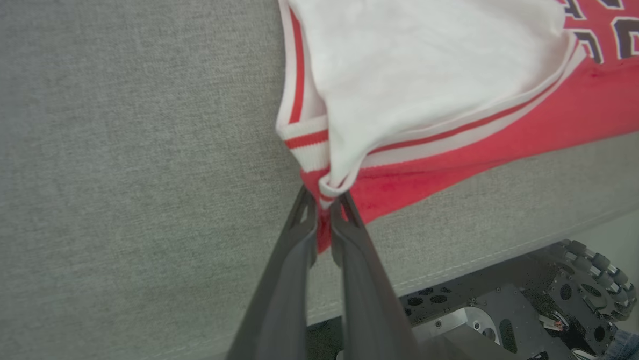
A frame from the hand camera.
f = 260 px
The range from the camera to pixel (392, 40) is 0.123 meters.
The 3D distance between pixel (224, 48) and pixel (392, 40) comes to 0.079 meters.
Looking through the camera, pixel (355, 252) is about 0.074 meters away.
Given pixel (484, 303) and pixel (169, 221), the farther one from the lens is pixel (484, 303).
